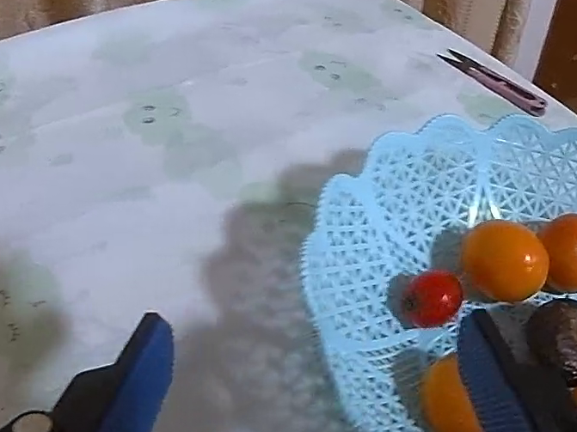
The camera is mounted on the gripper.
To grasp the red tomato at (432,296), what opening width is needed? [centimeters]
2.6 centimeters or so.
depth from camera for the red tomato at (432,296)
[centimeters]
Maybe 21.9 centimeters.
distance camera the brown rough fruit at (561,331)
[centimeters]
The brown rough fruit at (561,331) sits about 19.9 centimeters away.
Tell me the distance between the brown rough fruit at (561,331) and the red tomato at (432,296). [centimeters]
It comes to 5.8 centimeters.
